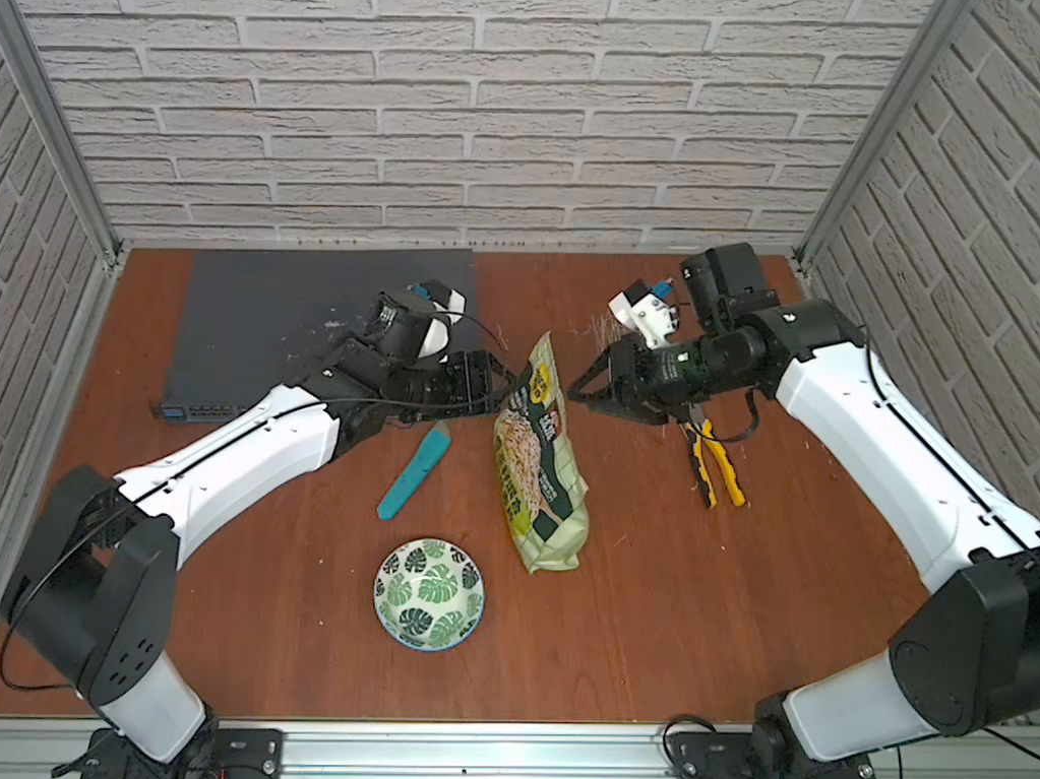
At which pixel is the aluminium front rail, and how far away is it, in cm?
(370, 772), 76.9 cm
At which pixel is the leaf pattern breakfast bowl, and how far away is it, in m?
(428, 592), 0.862 m
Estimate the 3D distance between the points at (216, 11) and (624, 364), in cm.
68.2
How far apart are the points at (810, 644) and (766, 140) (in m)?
0.698
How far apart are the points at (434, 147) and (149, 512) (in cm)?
77.7
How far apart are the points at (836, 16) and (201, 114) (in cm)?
87.0
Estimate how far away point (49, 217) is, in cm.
109.6
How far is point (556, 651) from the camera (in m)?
0.834
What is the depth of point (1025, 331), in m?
0.819
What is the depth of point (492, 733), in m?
0.803
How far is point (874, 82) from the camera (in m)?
1.027
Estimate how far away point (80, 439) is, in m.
1.007
